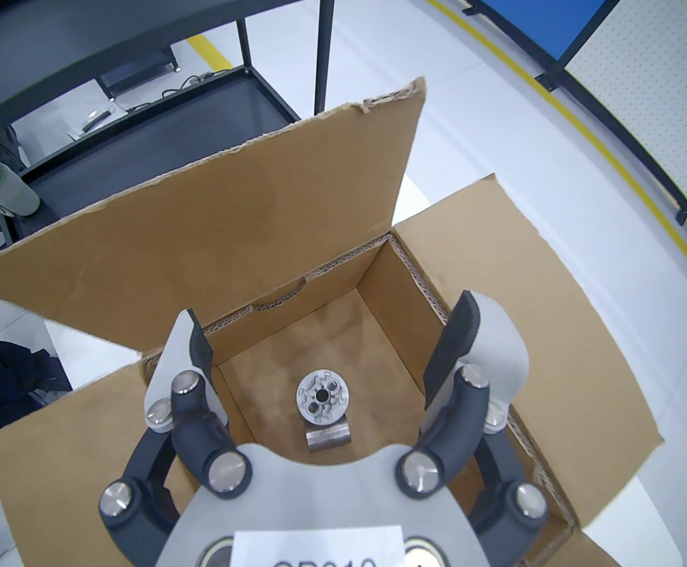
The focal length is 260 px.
In this image, the depth of point column 542, row 425 is roughly 20.0 cm.
In the depth comparison of point column 436, row 25 and point column 560, row 423, the closer one is point column 560, row 423.
Point column 209, row 44 is farther from the camera than point column 489, row 332 by 113.6 cm.
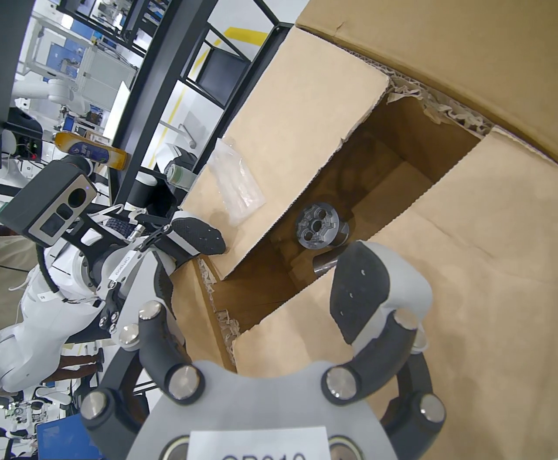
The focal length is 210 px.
In this image, the depth of point column 284, row 241 is roughly 34.1 cm.
In the depth comparison of point column 195, row 197 and point column 290, row 238, the closer one is point column 195, row 197.
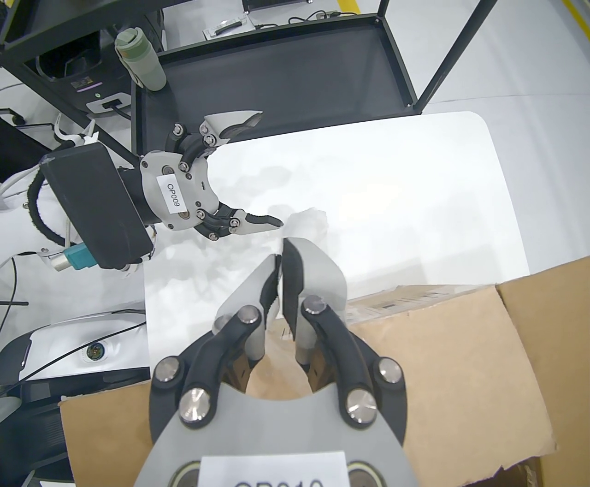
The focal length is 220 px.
In this image, the depth of point column 371, row 143 is roughly 35.2 cm.
In the depth comparison of point column 461, row 264 and point column 431, row 37, the closer one is point column 461, row 264.
